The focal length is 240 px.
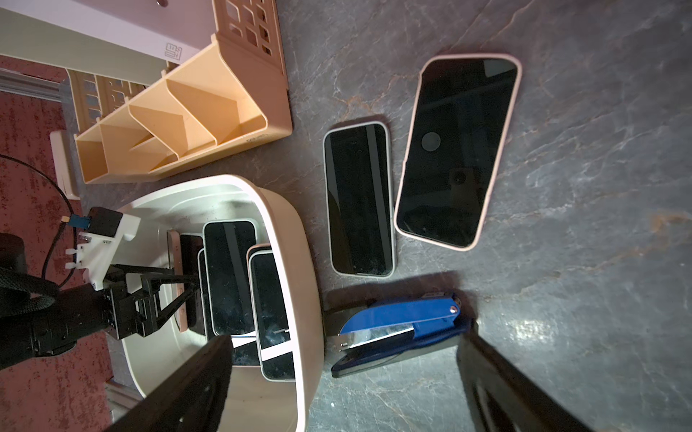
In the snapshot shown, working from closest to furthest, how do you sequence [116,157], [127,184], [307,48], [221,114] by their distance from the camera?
1. [307,48]
2. [221,114]
3. [116,157]
4. [127,184]

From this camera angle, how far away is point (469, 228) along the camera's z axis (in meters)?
0.215

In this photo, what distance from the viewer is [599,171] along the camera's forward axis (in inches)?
7.04

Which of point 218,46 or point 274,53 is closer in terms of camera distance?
point 218,46

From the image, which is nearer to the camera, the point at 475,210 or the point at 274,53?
the point at 475,210

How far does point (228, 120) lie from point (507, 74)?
0.985 ft

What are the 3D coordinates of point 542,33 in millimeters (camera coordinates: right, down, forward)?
(154, -128, 186)

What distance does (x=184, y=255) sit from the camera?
16.25 inches

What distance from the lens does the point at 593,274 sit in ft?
0.609

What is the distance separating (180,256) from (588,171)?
523mm

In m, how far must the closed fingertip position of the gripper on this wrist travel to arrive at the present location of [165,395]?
0.057

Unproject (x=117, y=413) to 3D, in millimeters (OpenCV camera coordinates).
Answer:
(-584, 490, 629)

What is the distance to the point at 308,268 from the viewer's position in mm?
274

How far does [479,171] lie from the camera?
0.208 meters

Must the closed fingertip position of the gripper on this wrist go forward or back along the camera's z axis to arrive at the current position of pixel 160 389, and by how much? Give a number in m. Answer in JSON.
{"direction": "back", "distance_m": 0.029}

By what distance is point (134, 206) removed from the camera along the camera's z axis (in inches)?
12.92

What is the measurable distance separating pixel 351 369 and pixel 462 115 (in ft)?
0.815

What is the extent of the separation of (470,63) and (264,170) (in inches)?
9.89

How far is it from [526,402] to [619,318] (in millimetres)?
200

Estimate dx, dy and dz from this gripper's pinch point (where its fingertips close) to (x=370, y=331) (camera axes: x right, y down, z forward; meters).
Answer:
(0.029, 0.064, 0.155)

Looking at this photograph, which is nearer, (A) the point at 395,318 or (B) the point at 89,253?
(A) the point at 395,318

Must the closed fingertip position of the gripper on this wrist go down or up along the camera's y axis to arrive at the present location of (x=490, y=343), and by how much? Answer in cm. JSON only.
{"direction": "down", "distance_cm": 6.2}

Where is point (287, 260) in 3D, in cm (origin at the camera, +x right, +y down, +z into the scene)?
(-5.2, 4.3, 23.1)

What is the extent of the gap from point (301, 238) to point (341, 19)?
22.5cm

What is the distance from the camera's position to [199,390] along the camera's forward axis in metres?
0.076

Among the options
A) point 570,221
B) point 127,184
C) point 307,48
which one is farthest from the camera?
point 127,184

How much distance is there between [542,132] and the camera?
0.192 meters
